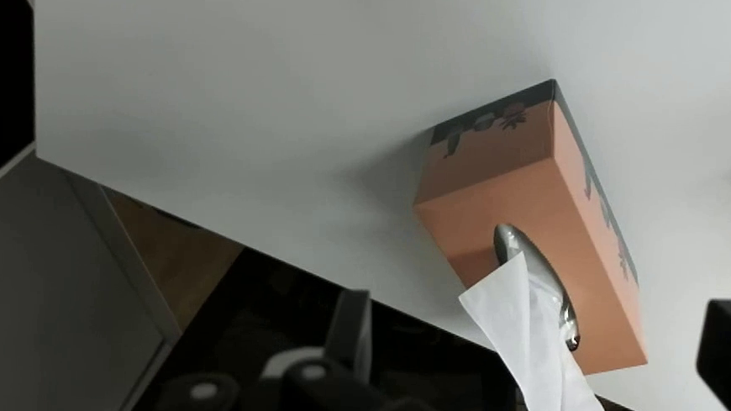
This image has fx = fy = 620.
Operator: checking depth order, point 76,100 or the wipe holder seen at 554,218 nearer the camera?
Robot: wipe holder seen at 554,218
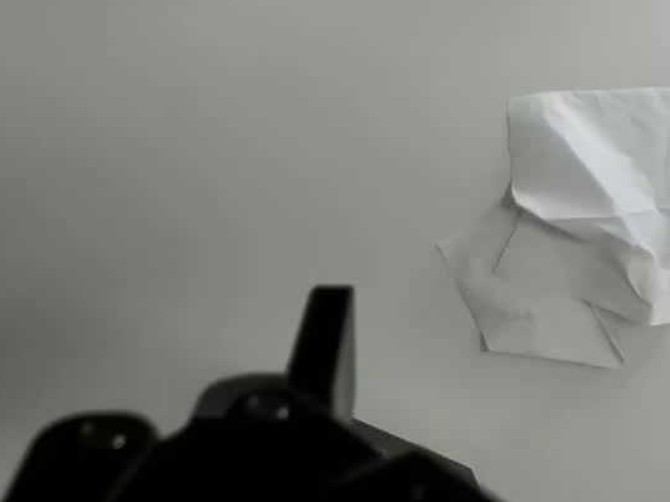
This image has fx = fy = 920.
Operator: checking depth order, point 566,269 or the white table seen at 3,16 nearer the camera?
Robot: white table seen at 3,16
